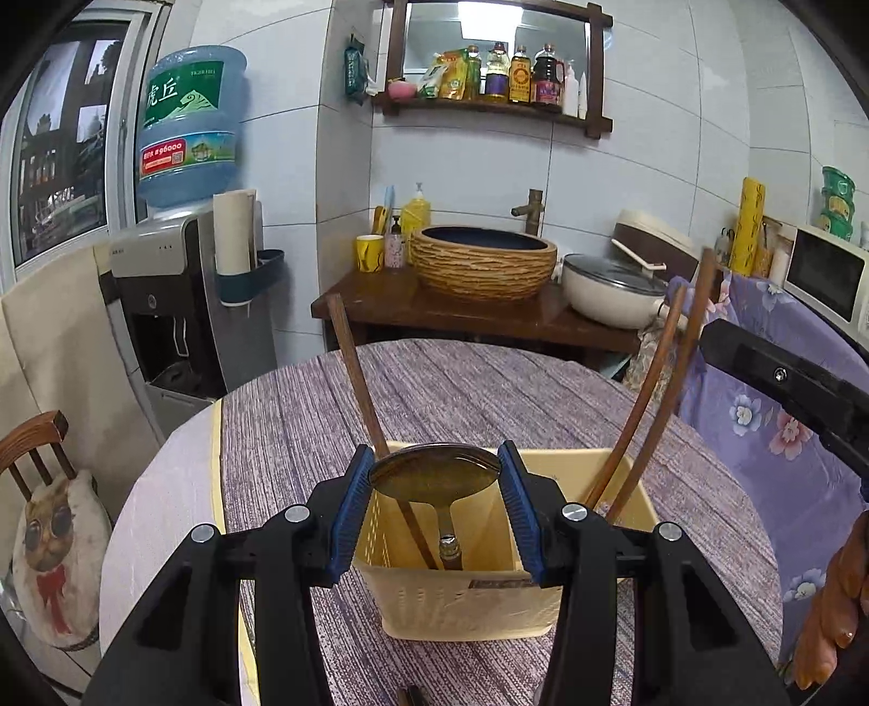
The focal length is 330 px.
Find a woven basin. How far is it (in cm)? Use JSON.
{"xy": [484, 261], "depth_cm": 67.6}
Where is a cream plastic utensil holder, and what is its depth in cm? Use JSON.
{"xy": [467, 603], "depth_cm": 12.7}
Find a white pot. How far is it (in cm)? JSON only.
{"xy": [614, 288], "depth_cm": 63.8}
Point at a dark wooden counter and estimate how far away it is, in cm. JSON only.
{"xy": [391, 310], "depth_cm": 71.9}
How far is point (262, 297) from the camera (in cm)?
77.7
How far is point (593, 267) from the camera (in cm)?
70.3
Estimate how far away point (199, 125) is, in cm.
41.0
